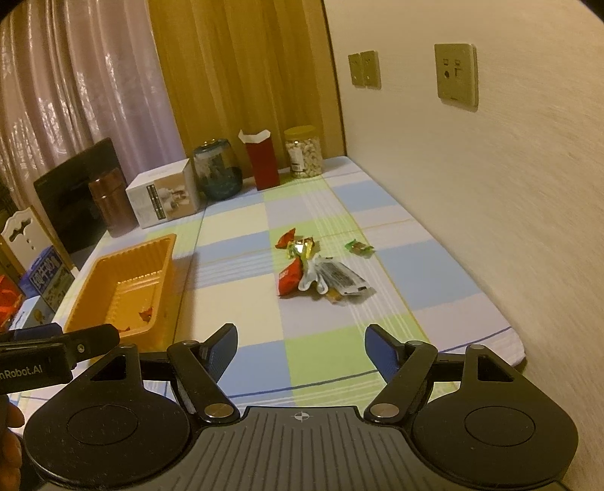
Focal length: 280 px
Viewing this photo upside down, on which side of the nut jar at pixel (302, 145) does the brown canister appear: right or left? Answer: right
In a photo editor, should I drag the nut jar right or left to bring it horizontally closer to the brown canister? Answer: left
Turn this picture through a half turn: is the orange basket at pixel (127, 283) then on the left or right of it? Answer: right
If one sentence says the white box at pixel (164, 193) is not left of centre and another says the white box at pixel (164, 193) is not right of centre, which sentence is wrong, the second or the first? Answer: the first
Is the white box at pixel (164, 193) neither right of the centre nor in the exact middle of the photo? Answer: yes
